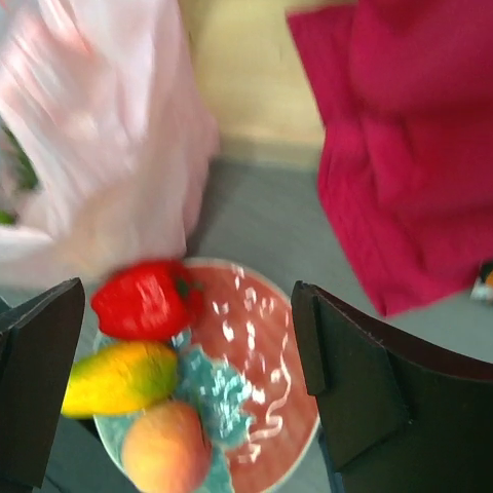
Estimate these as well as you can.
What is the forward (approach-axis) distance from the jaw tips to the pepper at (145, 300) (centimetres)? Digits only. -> 9.8
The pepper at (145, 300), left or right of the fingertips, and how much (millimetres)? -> 40 to the left
